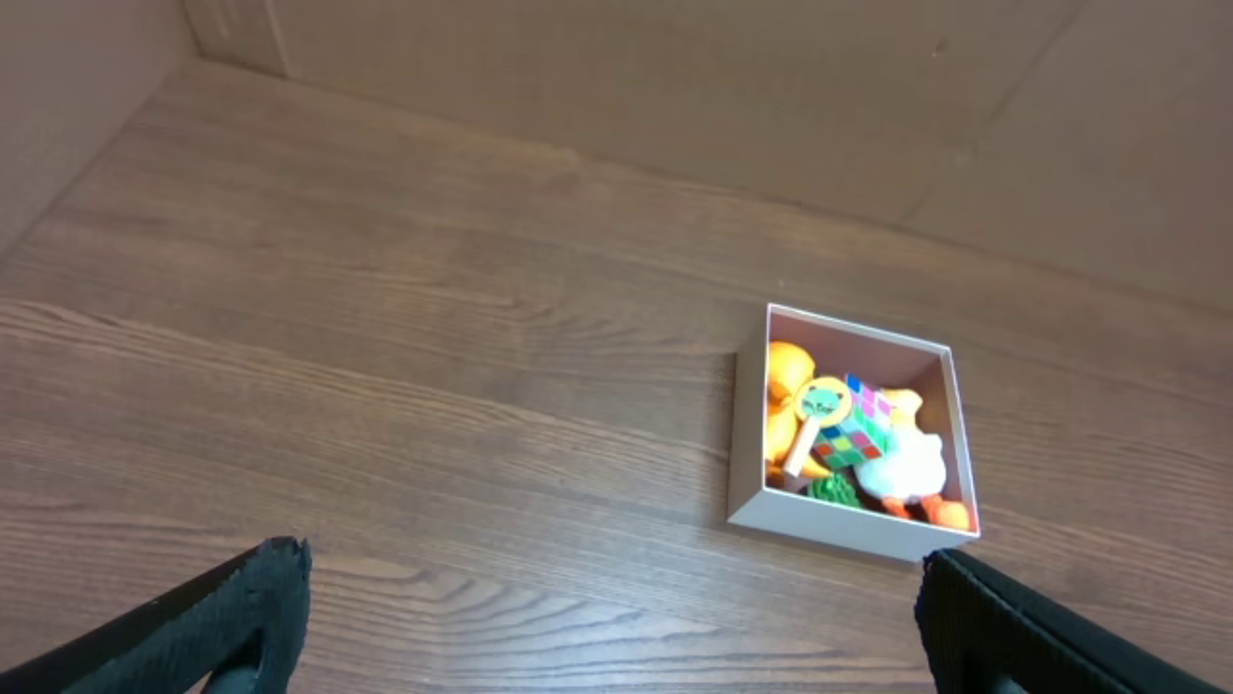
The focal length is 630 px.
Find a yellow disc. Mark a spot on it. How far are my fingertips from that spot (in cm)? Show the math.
Where the fingertips would meet: at (613, 570), depth ≈ 9.5 cm
Yellow disc: at (823, 396), depth ≈ 56.8 cm
Forward = object depth − fingertip depth = 56.8 − 9.5 = 47.3 cm
Right of the fingertips ≈ 18.6 cm
Down from the fingertips ≈ 0.9 cm
Total distance = √(forward² + right² + down²) = √(47.3² + 18.6² + 0.9²) = 50.8 cm
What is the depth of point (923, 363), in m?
0.636
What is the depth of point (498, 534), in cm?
53.3
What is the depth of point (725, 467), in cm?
60.5
